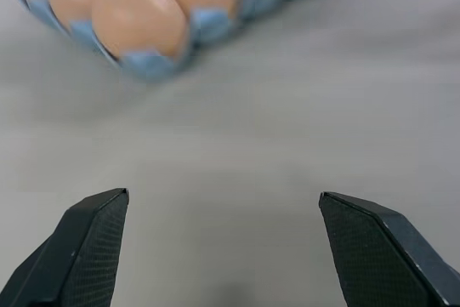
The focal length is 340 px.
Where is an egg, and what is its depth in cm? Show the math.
Location: (137, 17)
Endpoints: (92, 18), (185, 17)
Apparent span = √((185 - 92)² + (18 - 17)²) = 93 px
Actual span ≈ 5.3 cm
Depth = focal length · actual span / apparent span = 340 · 5.3 / 93 = 19.4 cm
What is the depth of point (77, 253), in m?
0.06
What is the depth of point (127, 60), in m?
0.19
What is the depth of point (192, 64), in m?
0.21
